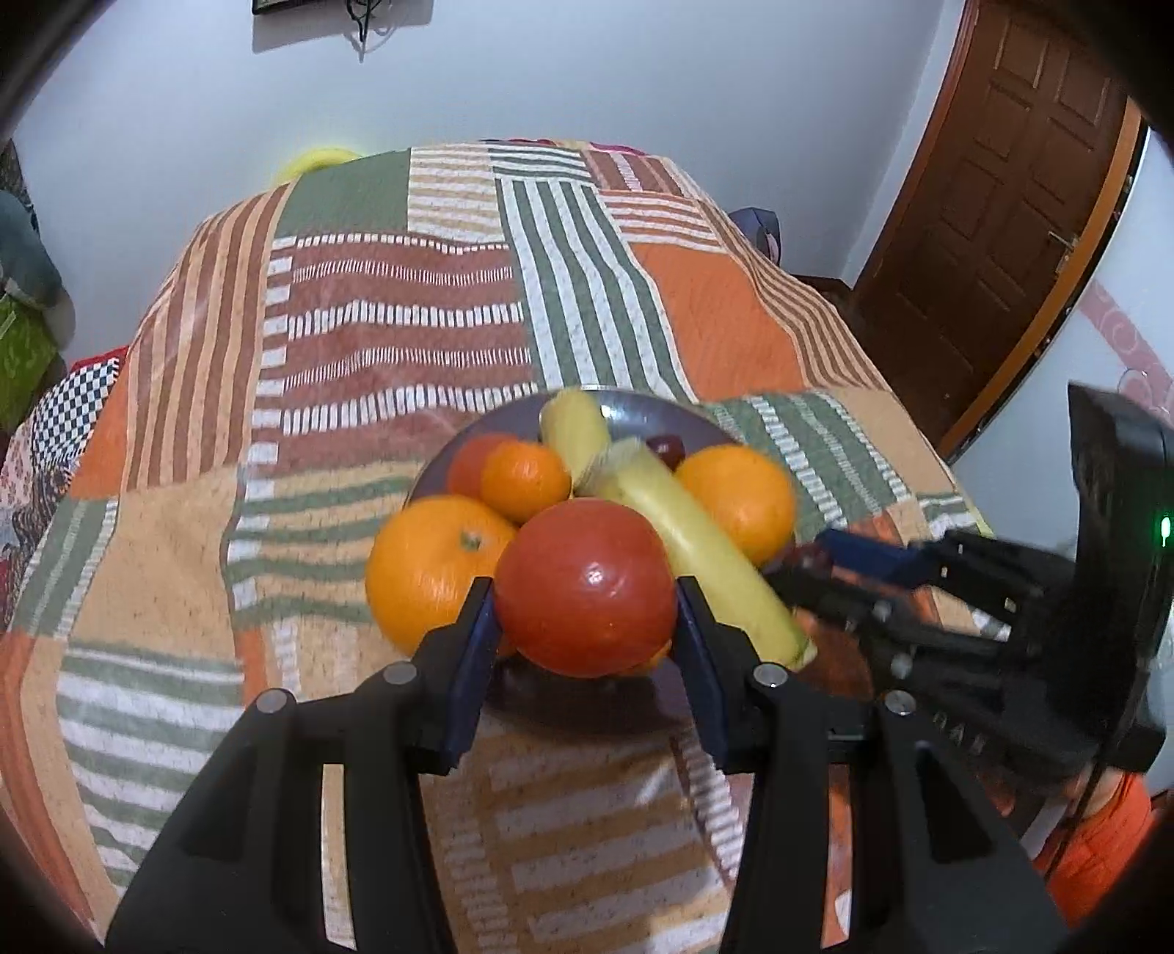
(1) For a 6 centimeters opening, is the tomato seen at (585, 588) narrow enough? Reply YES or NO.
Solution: YES
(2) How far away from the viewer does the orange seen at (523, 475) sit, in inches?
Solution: 6.3 inches
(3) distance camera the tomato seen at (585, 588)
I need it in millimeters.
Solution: 93 millimeters
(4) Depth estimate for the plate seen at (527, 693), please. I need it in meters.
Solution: 0.162 meters
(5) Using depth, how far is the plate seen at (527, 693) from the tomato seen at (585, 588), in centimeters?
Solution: 9.6 centimeters
